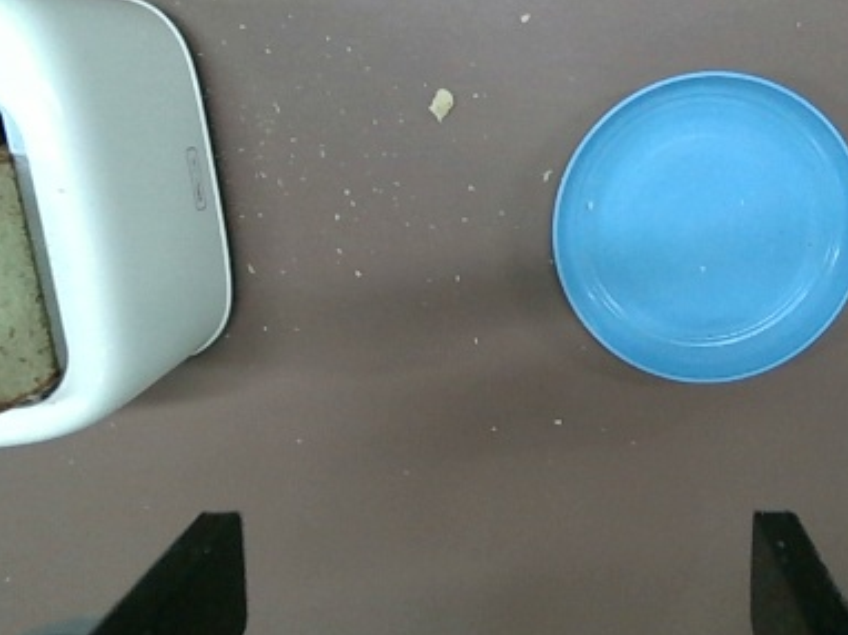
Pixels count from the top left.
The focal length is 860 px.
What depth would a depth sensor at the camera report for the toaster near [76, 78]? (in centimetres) Roughly 40.2cm.
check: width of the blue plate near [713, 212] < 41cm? Yes.
